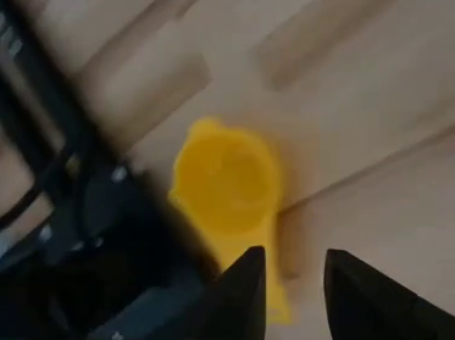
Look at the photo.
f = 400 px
sensor-to-yellow measuring cup at (227, 187) distance ... 247 mm.
the yellow measuring cup at (227, 187) sideways correction ... Left 33 mm.
